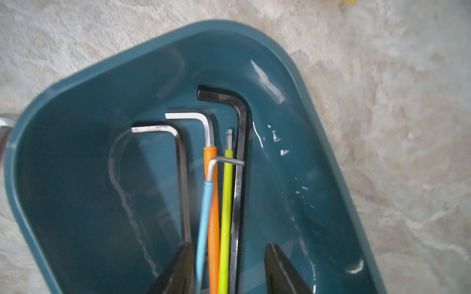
Q1. Compute the distance along the gripper's forward axis from the finger tips to the black key near (240, 178).
A. 6 centimeters
B. 4 centimeters
A1. A

Q2. Determine the lateral and vertical displacement of the end effector required to align it with the black key near (240, 178) in the end effector's frame. Answer in cm.
A2. 1 centimeter to the right, 0 centimeters up

Q3. I need the distance between the fingertips and the orange-sleeved key near (214, 229).
A. 8 centimeters
B. 6 centimeters
A3. B

Q4. gripper to the blue-sleeved key near (203, 215): go left or go right?
A. right
B. left
A4. B

Q5. How far left or right of the fingertips is the bare dark steel key near (183, 190)?
A. 4 centimeters to the left
B. 4 centimeters to the right
A5. A

Q6. Is the lime-green-sleeved key near (226, 203) less than 9 centimeters from where the fingers end?
A. Yes
B. No
A6. A

